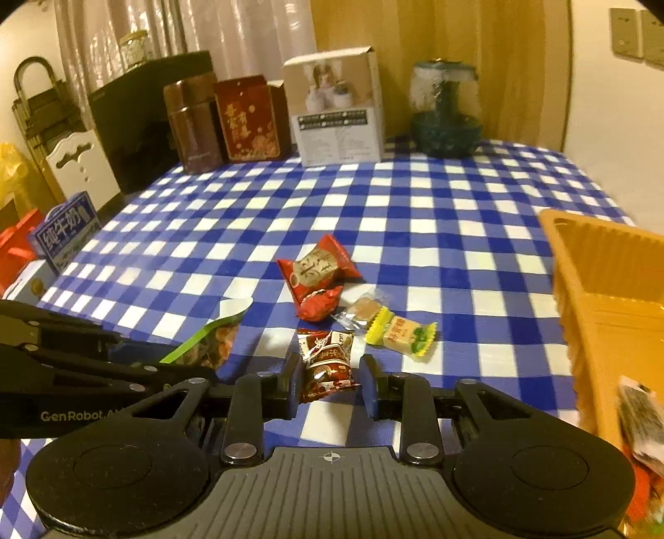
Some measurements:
how far is the big red pack seen at column 318, row 270 from the surface at column 558, row 114 in real life
Tell me briefly. Best guess: 60.0 centimeters.
I need the depth offset of the milk carton seen at column 67, row 232 relative to the red box seen at column 249, row 120, please. Answer in a sentence. The milk carton seen at column 67, row 232 is farther by 16.3 centimeters.
How far does the camera sit from the big red pack seen at column 318, row 270? Tell me briefly. Close to 24.6 centimeters.
Depth order question: does the small dark red candy seen at column 328, row 365 come after the white box seen at column 338, row 112 going away from the camera? No.
